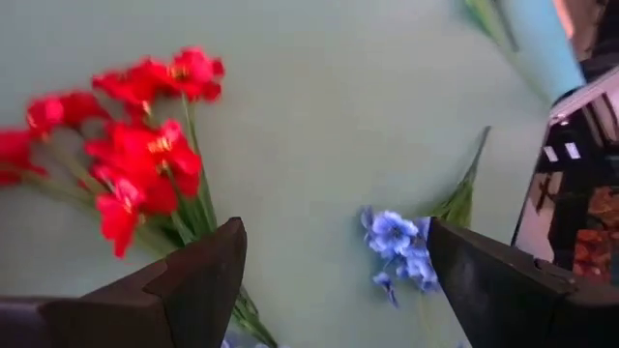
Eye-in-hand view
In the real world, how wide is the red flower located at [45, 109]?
Roughly 20 millimetres.
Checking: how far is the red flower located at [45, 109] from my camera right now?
Roughly 164 millimetres.
